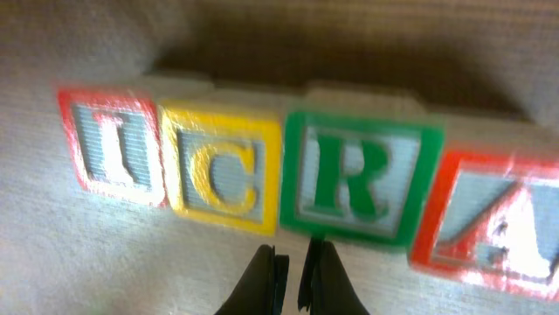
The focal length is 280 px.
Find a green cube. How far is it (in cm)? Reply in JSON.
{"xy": [360, 162], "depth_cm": 5.6}
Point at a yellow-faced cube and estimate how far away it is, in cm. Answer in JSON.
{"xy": [222, 147], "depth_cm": 6.6}
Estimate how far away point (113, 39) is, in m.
0.097
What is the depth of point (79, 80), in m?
0.107
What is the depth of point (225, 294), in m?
0.130
